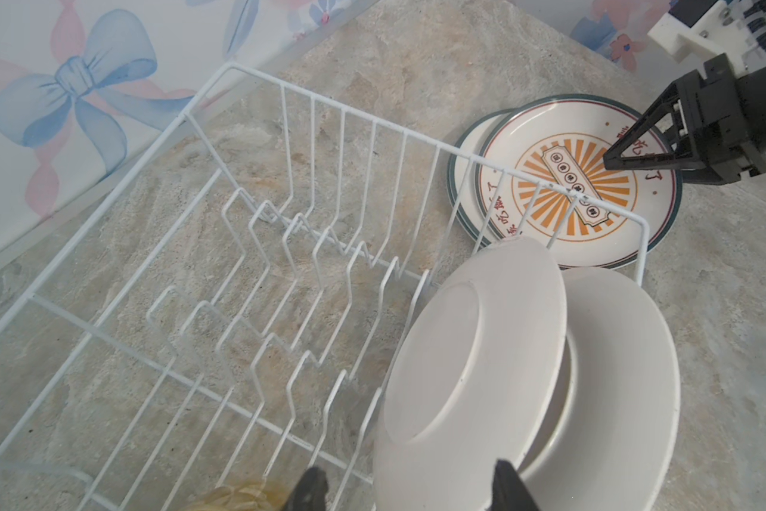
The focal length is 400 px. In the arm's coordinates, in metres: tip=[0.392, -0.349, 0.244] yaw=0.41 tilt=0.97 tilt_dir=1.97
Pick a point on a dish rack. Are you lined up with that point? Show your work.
Dish rack: pixel (186, 360)
Spot straight below the gripper: (392, 490)
Gap right in the picture ≈ -0.167 m
Gap up in the picture ≈ 0.088 m
Picture right, in the arm's axes = (cos(yaw), sin(yaw)) = (cos(0.41), sin(0.41)) = (0.917, 0.399)
Picture up, in the arm's axes = (-sin(yaw), cos(yaw)) = (-0.399, 0.917)
Move = gap right × picture right + gap up × picture up = -0.167 × (0.917, 0.399) + 0.088 × (-0.399, 0.917) = (-0.188, 0.014) m
Target = tip + move = (0.392, -0.349) + (-0.188, 0.014) = (0.204, -0.335) m
Length of the move = √((-0.188)² + 0.014²) = 0.189 m
Lined up (within 0.02 m)? 0.189 ≥ 0.02, so no
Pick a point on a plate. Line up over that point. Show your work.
Plate: pixel (552, 139)
Spot straight below the gripper: (392, 490)
Gap right in the picture ≈ 0.165 m
Gap up in the picture ≈ 0.299 m
Picture right, in the arm's axes = (cos(yaw), sin(yaw)) = (cos(0.41), sin(0.41)) = (0.917, 0.399)
Picture up, in the arm's axes = (-sin(yaw), cos(yaw)) = (-0.399, 0.917)
Move = gap right × picture right + gap up × picture up = 0.165 × (0.917, 0.399) + 0.299 × (-0.399, 0.917) = (0.032, 0.340) m
Target = tip + move = (0.392, -0.349) + (0.032, 0.340) = (0.424, -0.009) m
Length of the move = √(0.032² + 0.340²) = 0.342 m
Lined up before moving (within 0.02 m)? 0.342 ≥ 0.02, so no
